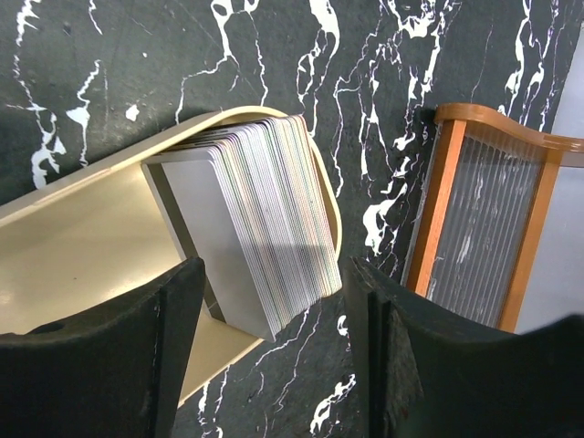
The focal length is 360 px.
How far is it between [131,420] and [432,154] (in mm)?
265

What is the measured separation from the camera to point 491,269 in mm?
358

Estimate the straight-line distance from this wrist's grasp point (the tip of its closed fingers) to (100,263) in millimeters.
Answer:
80

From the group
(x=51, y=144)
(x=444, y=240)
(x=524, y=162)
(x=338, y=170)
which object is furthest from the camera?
(x=524, y=162)

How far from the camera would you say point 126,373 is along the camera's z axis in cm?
7.4

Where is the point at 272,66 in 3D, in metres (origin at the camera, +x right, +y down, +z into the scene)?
(-0.011, -0.084, 0.192)

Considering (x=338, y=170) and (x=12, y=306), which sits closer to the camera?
(x=12, y=306)

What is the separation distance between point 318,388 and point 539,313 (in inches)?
11.15

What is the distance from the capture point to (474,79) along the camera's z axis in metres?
0.29

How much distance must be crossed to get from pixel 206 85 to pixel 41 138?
75 millimetres

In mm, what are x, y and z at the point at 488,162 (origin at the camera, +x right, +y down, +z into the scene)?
(175, -53, 318)

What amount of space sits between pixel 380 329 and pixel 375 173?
172 mm

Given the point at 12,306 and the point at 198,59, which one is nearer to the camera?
the point at 12,306

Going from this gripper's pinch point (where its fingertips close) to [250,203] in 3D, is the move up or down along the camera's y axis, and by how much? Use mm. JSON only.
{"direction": "up", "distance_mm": 24}

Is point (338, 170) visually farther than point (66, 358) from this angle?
Yes

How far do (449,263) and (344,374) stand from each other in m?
0.14

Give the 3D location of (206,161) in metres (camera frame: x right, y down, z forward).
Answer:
(-0.031, -0.022, 0.129)

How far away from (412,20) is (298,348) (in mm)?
235

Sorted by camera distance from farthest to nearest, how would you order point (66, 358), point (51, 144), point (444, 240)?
1. point (444, 240)
2. point (51, 144)
3. point (66, 358)

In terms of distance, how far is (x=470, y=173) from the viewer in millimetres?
309

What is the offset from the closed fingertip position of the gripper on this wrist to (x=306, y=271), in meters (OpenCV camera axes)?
(0.014, 0.005, 0.010)

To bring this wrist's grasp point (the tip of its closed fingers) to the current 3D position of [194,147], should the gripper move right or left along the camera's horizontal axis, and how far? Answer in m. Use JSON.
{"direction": "left", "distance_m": 0.029}

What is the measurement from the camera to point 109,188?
0.16 meters

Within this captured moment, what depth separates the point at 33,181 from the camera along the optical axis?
0.14 m

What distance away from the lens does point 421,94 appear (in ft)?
0.85

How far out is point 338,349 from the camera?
0.27 meters

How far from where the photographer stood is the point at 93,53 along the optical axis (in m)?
0.15
